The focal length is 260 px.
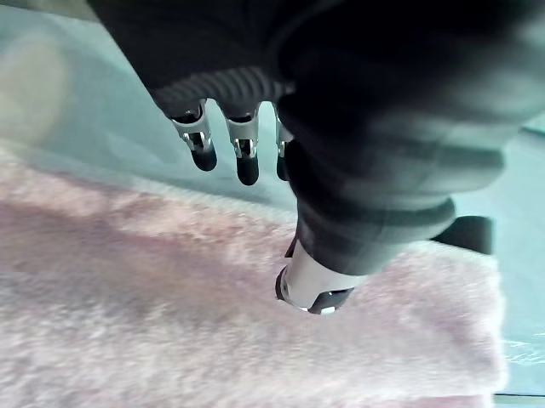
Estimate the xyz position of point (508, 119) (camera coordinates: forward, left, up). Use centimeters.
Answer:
(5.1, -4.5, 1.8)

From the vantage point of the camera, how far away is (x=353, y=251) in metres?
0.073

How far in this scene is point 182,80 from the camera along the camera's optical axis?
0.259 ft

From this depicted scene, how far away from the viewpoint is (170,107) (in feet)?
0.309

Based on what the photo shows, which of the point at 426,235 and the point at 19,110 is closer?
the point at 426,235

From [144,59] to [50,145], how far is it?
13.0cm

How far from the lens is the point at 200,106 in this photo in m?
0.099

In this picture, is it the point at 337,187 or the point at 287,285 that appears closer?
the point at 337,187

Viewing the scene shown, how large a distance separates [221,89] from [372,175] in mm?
55

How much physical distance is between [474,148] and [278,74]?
0.046 meters

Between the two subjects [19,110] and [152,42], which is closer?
[152,42]

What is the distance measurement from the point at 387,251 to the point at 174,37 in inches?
3.12

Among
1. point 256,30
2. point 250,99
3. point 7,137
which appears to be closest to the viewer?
point 256,30

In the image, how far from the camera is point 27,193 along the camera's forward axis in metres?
0.145

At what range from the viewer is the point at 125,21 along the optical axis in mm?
63

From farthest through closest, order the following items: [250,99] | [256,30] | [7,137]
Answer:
1. [7,137]
2. [250,99]
3. [256,30]

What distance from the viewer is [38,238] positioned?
136 mm

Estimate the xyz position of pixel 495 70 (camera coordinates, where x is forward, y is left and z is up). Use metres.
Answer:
(0.044, -0.037, 0.025)

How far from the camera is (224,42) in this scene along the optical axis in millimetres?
64

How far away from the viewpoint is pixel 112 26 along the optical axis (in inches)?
2.58

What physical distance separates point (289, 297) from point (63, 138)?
166mm

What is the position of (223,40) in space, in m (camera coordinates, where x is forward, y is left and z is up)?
(0.064, 0.014, 0.043)

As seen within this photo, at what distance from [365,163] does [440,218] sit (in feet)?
0.077
